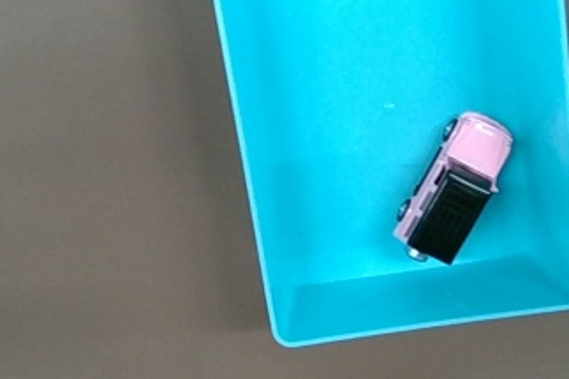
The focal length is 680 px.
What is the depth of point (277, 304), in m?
0.539
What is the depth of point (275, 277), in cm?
55.2
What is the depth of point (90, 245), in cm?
62.2
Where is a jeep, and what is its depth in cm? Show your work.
Position in the image: (455, 189)
Edges: (417, 258), (495, 121)
Span in the image = √((495 − 417)² + (258 − 121)²) = 158 px
Physical span ≈ 13.0 cm
Depth = focal length × physical span / span in the image = 680 × 13.0 / 158 = 55.9 cm
